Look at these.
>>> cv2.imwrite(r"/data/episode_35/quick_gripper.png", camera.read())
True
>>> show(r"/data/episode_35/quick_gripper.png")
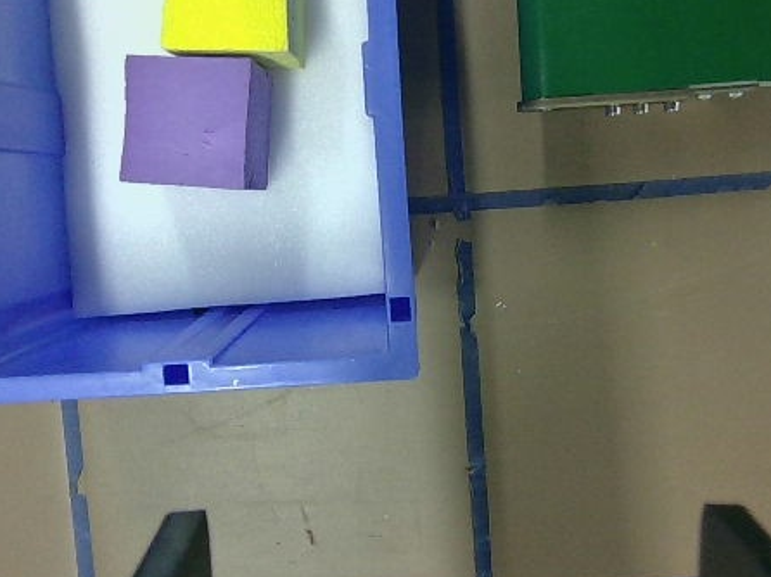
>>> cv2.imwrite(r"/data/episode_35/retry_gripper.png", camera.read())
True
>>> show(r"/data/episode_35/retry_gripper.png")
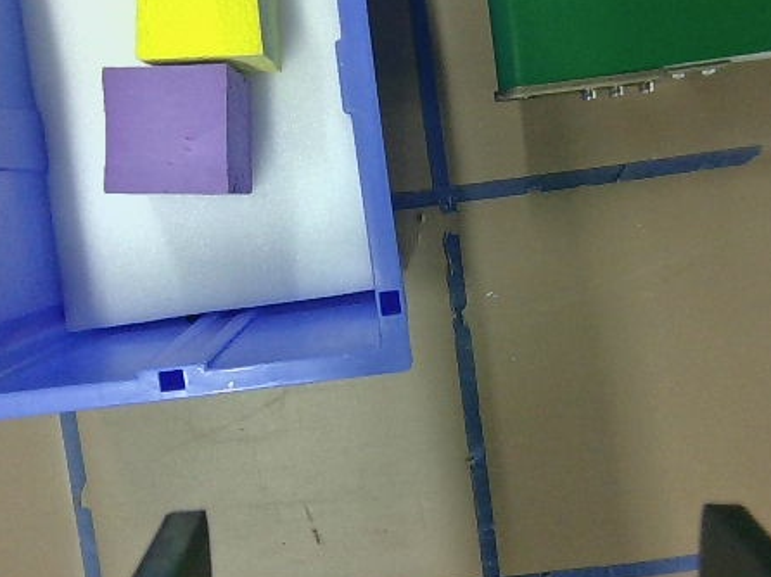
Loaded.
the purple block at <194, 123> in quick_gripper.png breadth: 74 mm
